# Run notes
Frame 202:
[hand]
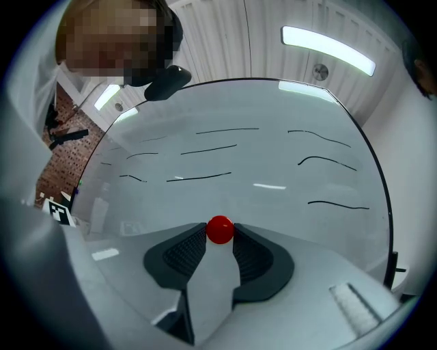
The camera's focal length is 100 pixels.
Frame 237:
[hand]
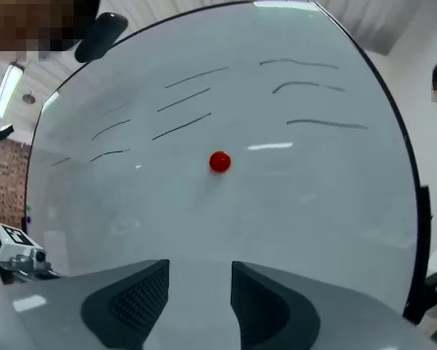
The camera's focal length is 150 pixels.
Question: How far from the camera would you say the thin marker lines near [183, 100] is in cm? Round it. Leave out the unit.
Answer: 29

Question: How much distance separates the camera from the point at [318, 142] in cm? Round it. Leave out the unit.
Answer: 23

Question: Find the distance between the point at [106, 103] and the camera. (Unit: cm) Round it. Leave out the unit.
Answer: 34

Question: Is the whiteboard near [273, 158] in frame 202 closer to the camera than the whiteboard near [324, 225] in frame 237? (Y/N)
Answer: Y

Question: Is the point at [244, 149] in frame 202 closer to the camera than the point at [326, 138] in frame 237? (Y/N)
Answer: Y

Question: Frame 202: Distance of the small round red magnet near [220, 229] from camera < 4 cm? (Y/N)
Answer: N

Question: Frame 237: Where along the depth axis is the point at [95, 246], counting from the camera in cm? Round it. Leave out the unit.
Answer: 25

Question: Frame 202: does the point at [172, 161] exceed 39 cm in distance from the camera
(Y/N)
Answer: N

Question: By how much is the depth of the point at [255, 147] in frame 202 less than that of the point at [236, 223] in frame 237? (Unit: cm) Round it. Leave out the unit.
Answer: 6

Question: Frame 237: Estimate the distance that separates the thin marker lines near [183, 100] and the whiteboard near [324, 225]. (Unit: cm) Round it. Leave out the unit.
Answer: 34

